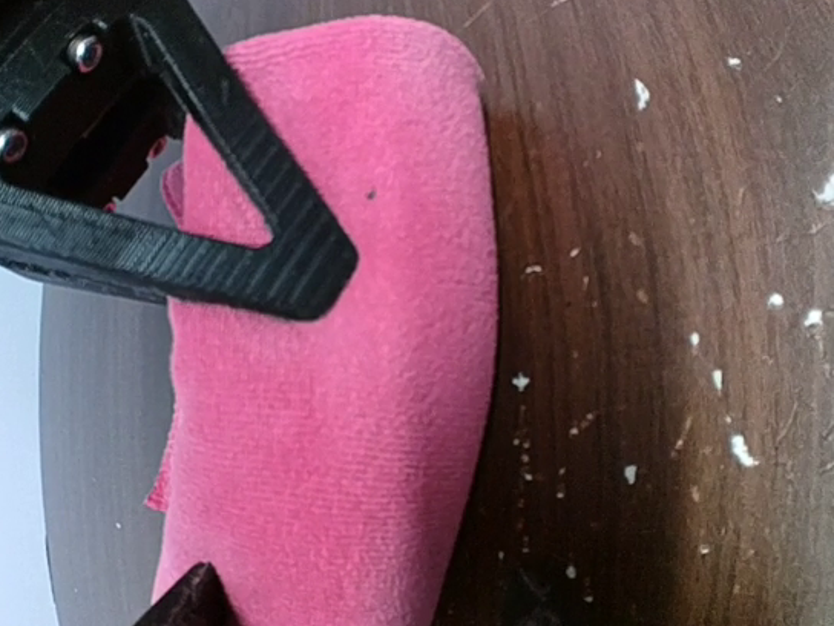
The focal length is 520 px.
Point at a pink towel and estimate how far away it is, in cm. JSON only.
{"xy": [324, 448], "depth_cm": 7.9}
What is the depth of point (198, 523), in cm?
8.7
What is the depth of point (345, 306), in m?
0.08
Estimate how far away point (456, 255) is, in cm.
8.7
